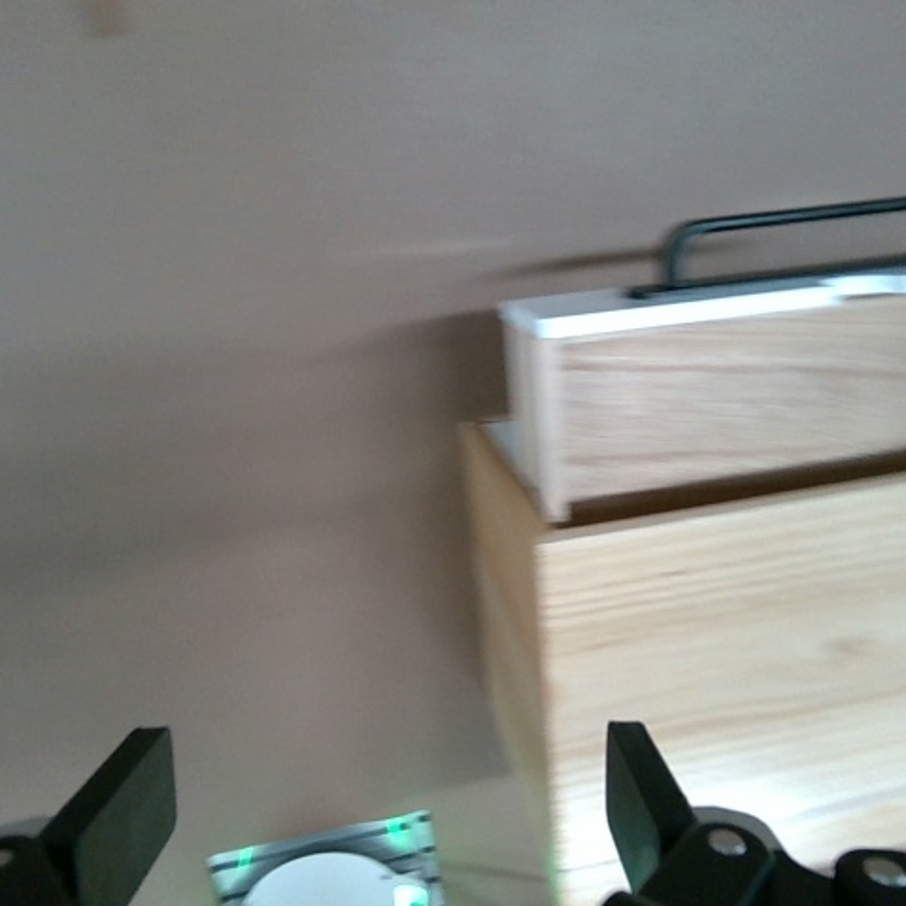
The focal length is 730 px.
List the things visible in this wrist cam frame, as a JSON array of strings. ["wooden box or cabinet", "smaller wooden box or drawer on top with a white edge", "black bar handle", "white round object on a dark and green-lit base", "black gripper fingers", "plain grey-brown surface"]
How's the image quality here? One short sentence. The image is soft and a bit blurry, with a bright glare on the lower part of the wood.
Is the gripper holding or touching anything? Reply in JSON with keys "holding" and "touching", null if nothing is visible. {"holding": null, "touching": null}
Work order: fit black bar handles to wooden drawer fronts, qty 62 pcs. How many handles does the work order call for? 62 pcs
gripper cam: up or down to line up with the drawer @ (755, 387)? Up.
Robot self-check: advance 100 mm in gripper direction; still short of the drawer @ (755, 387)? Yep.
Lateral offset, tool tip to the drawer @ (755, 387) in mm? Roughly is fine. 182 mm right.
